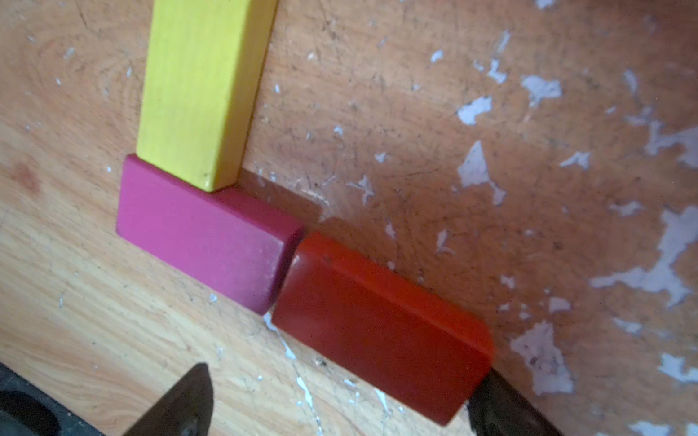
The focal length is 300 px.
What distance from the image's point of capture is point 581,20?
0.236 feet

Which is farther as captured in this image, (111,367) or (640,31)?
(111,367)

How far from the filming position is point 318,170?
0.096 meters

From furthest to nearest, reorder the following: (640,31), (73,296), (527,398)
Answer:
(73,296) > (527,398) > (640,31)

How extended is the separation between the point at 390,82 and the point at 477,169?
3.4 centimetres

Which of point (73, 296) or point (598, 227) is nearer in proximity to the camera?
point (598, 227)

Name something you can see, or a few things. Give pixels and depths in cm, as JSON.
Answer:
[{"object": "red block", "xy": [379, 331], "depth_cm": 8.7}, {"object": "desk", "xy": [57, 316], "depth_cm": 14.7}, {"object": "magenta block", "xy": [201, 242], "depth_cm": 9.5}]

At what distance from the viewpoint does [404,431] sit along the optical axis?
0.372 feet

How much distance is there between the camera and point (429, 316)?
84mm

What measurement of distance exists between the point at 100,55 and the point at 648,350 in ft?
0.640

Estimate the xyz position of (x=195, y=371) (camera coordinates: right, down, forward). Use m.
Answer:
(-0.045, 0.041, 0.088)

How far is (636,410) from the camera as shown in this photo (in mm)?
92

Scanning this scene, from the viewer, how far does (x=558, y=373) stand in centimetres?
9.5

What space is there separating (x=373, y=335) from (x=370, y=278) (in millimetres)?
15

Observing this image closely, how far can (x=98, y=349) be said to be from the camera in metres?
0.145

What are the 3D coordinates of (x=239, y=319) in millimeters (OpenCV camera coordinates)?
(-44, 37, 119)

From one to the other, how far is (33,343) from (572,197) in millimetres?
249

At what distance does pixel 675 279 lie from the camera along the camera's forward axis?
8.1cm
